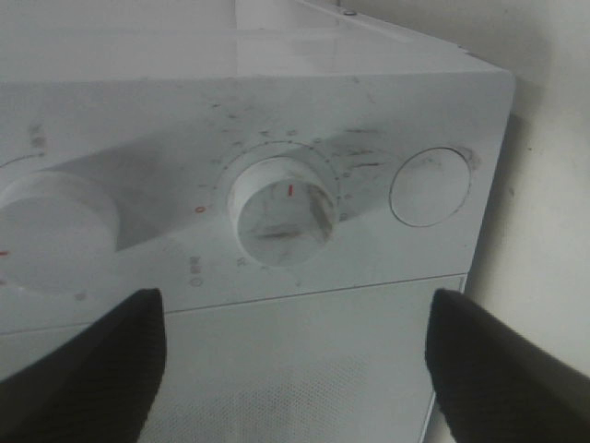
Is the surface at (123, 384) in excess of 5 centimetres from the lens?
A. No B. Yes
B
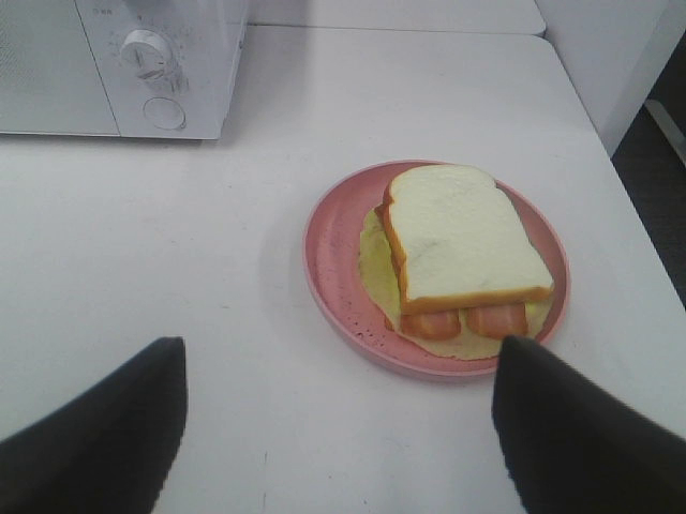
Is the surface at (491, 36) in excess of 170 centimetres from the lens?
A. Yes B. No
B
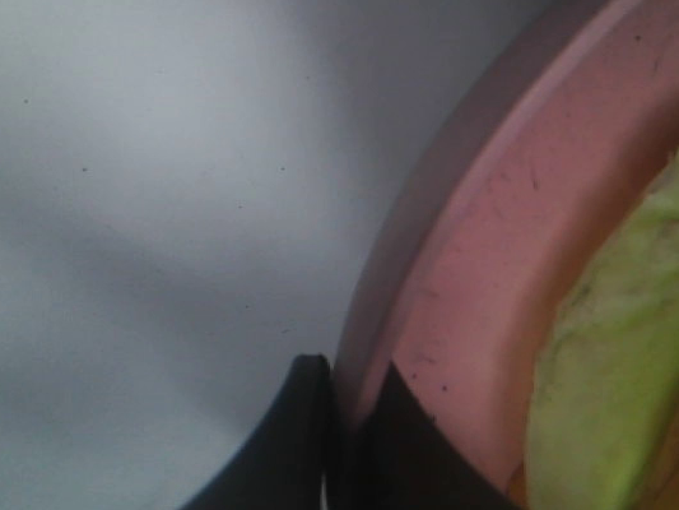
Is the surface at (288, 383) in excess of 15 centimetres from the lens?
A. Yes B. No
B
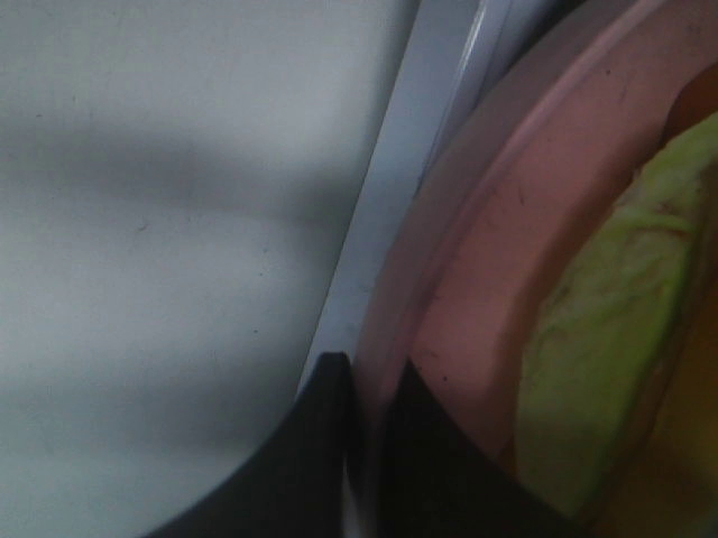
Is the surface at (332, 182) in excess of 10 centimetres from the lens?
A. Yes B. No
A
